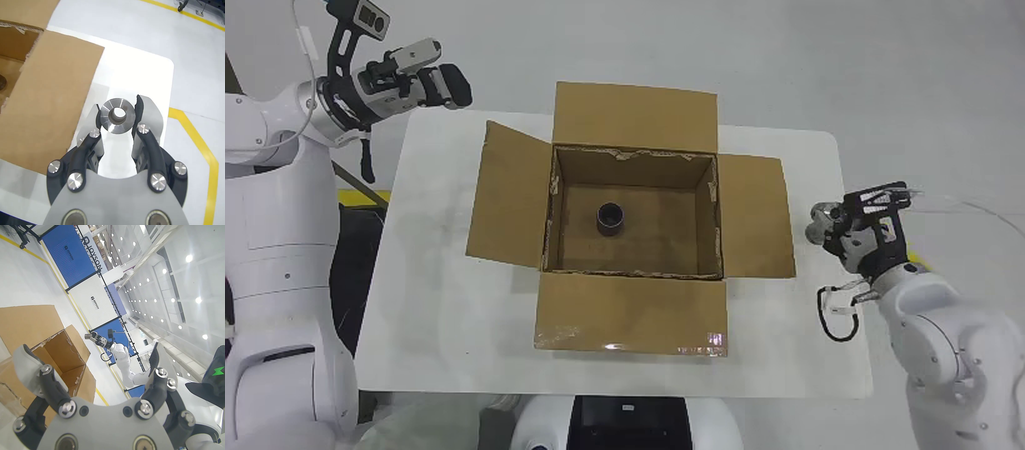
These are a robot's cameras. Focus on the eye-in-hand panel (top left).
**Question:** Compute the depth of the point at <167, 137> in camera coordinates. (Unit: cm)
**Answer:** 90.6

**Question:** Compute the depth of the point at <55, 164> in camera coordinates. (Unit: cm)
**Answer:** 7.5

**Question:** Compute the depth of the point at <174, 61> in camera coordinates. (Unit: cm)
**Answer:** 112.7

